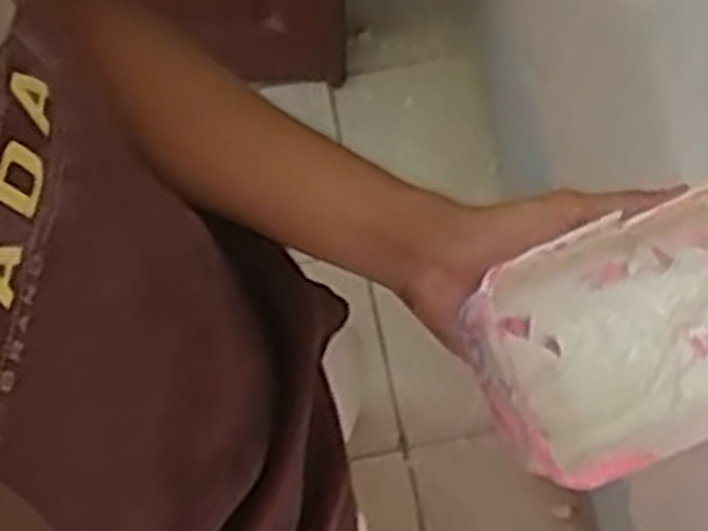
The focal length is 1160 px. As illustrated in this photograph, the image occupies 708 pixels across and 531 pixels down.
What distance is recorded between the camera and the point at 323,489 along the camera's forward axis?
1.791 feet

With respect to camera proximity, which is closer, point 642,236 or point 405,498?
point 642,236

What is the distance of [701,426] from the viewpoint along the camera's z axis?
1.715ft

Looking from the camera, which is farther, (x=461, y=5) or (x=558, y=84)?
(x=461, y=5)

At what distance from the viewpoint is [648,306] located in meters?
0.599

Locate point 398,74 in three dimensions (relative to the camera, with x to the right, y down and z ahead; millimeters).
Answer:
(70, -300, 1812)

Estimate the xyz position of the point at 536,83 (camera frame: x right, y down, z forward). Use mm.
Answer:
(226, -226, 1425)

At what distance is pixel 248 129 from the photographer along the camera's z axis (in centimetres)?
56.9

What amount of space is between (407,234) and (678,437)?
167mm

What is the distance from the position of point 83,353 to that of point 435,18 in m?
1.444

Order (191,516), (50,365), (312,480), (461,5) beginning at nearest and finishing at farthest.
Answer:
(50,365) → (191,516) → (312,480) → (461,5)

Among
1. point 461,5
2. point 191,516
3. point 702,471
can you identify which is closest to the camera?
point 191,516

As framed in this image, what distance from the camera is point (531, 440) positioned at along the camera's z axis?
0.521m

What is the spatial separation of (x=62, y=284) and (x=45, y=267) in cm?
1.4

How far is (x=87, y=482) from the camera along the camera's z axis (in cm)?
38.4

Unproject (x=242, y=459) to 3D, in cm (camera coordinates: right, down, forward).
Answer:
(-4.6, 8.0, 48.3)

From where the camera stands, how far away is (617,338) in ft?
1.952

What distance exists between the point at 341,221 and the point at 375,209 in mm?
19

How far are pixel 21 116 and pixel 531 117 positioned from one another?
1187mm

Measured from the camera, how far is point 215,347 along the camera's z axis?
48.3 centimetres

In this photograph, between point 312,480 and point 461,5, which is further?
point 461,5

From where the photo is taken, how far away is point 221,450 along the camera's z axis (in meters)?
0.473

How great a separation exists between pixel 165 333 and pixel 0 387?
0.117m
